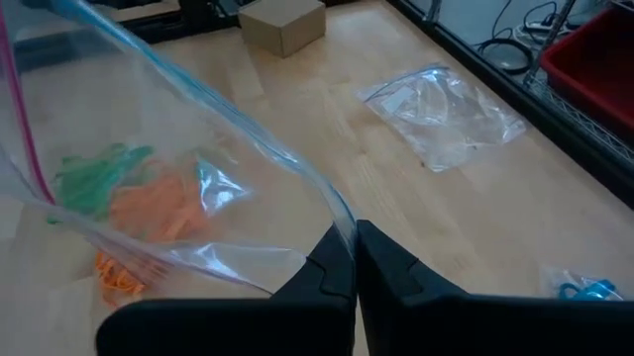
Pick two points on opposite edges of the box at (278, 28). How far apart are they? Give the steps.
Physical size ≈ 14.0 cm
Endpoints: (242, 28), (325, 28)
Apparent size = 325 − 242 = 83 px
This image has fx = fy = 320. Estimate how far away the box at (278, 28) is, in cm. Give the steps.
Depth = focal length × physical size / apparent size = 320 × 14.0 / 83 = 54.0 cm
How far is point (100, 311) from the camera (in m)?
0.279
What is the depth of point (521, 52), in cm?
177.9
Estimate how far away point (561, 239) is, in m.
0.301
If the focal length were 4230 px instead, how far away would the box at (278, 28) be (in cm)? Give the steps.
Depth = focal length × physical size / apparent size = 4230 × 14.0 / 83 = 713.5 cm
